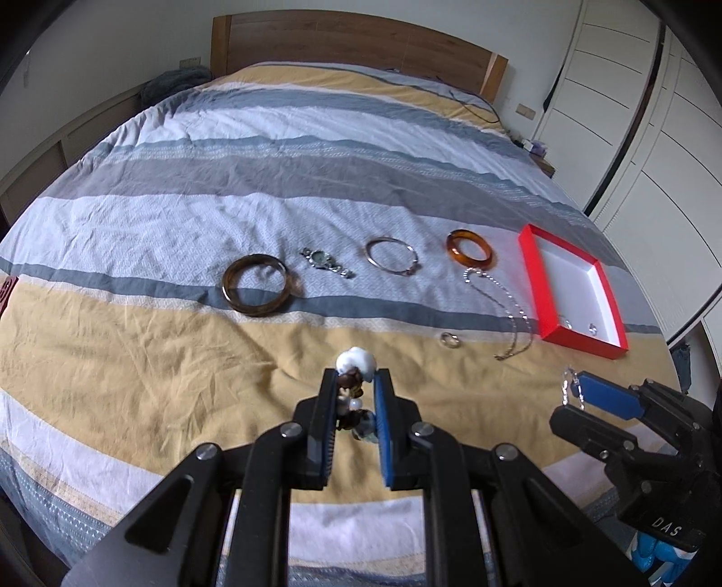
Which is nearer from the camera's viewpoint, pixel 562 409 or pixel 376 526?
pixel 562 409

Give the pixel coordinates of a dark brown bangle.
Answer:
(256, 284)

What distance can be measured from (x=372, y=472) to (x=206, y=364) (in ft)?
0.532

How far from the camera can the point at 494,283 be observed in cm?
34.6

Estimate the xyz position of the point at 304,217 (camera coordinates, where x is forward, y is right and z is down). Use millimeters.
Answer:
(348, -69, -114)

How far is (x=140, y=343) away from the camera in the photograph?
20.4 cm

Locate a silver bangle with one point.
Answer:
(391, 254)

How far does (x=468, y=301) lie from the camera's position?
0.315 metres

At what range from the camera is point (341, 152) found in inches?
19.26

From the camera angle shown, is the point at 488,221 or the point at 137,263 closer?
the point at 137,263

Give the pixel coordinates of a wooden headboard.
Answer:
(356,40)

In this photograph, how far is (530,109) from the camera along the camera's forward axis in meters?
1.368

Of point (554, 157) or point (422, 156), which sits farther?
point (554, 157)

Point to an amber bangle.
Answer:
(469, 249)

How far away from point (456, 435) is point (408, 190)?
385mm

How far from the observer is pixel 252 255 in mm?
285

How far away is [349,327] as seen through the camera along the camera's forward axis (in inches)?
10.28

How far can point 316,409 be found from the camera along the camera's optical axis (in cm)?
9.0

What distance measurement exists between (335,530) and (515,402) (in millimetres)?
209

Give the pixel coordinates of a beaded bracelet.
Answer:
[354, 393]

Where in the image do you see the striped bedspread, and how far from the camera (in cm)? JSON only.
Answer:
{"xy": [180, 342], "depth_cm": 21.6}

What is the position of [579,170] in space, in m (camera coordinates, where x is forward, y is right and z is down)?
(1.177, 1.402, -0.843)

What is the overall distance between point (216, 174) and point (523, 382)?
0.543 metres
